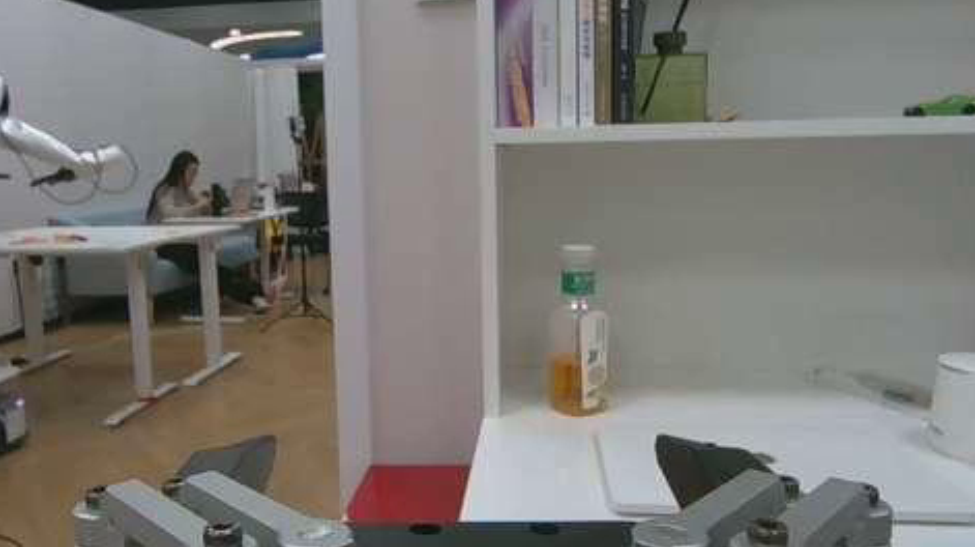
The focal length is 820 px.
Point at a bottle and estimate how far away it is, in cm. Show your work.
Location: (576, 361)
Edge pixels: (578, 245), (578, 415)
Apparent size = 415 - 245 = 170 px
True size: about 20.4 cm
Depth = focal length * true size / apparent size = 820 * 20.4 / 170 = 98.4 cm
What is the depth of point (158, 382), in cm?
405.1
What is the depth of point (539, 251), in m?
1.192
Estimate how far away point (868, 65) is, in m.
1.092
